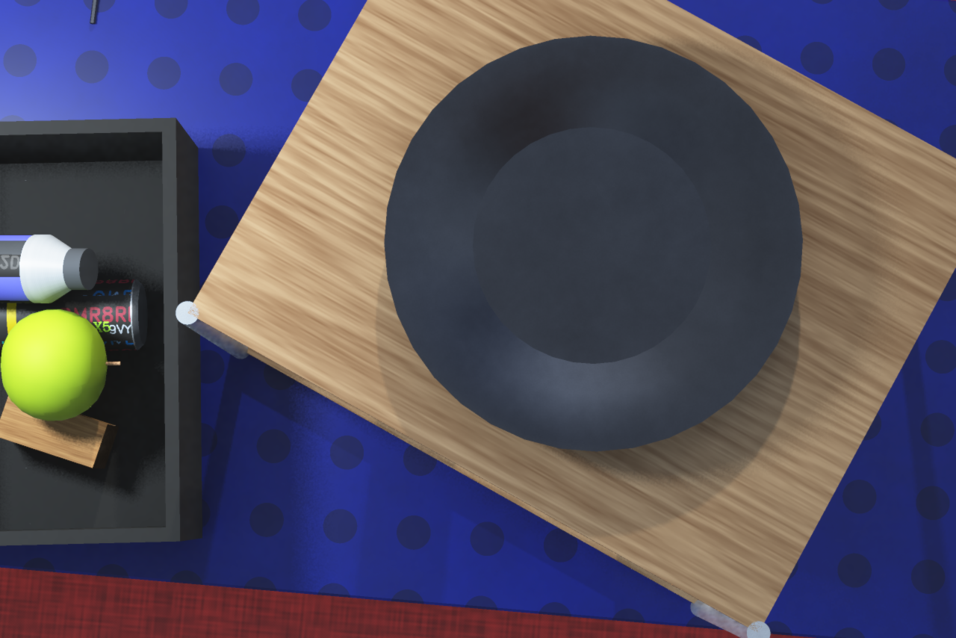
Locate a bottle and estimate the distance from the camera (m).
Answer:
(42, 268), 1.408 m

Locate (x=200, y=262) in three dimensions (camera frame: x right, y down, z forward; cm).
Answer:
(-21.3, -4.3, 151.9)

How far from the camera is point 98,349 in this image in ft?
4.645

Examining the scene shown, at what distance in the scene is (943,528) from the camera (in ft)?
4.939

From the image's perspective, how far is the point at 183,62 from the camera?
1534 millimetres

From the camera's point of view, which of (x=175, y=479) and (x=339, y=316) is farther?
(x=175, y=479)

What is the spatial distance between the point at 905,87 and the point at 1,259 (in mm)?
698

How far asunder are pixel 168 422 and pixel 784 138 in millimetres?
475

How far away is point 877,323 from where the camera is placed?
4.005ft

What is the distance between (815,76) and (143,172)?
526mm

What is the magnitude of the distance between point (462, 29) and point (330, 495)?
427 mm

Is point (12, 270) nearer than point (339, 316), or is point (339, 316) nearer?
point (339, 316)

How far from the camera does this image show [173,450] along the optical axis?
1386 mm

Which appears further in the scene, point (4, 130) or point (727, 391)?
point (4, 130)

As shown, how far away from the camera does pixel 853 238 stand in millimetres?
1225

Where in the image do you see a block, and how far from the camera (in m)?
(60, 435), 1.454 m

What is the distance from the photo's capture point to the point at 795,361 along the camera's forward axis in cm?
121.8

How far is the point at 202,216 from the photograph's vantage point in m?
1.523

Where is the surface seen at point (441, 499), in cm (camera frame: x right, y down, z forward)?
(-2.8, 13.7, 150.4)
